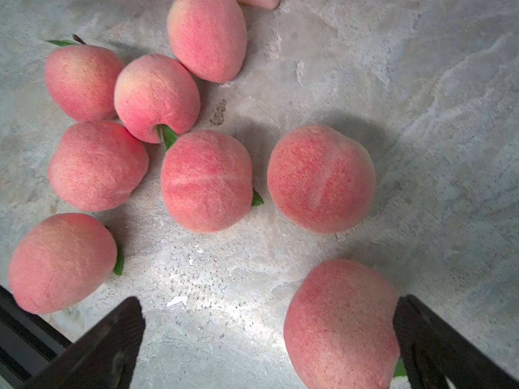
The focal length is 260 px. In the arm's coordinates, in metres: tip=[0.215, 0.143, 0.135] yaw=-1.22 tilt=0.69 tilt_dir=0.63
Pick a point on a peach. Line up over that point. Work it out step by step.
Peach: at (320, 166)
Going straight down, the gripper lands at: (298, 258)
Gap right in the image ≈ 0.022 m
Gap up in the image ≈ 0.062 m
Image right, in the arm's axes = (cos(yaw), sin(yaw)) = (cos(-1.22), sin(-1.22)) = (0.344, -0.939)
Image up, in the arm's axes = (-sin(yaw), cos(yaw)) = (0.939, 0.344)
Move = gap right × image right + gap up × image up = 0.022 × (0.344, -0.939) + 0.062 × (0.939, 0.344) = (0.066, 0.001) m
Goal = tip + move = (0.215, 0.143) + (0.066, 0.001) = (0.281, 0.144) m
Length of the move = √(0.066² + 0.001²) = 0.066 m
Already lined up (within 0.02 m)? 0.066 ≥ 0.02, so no
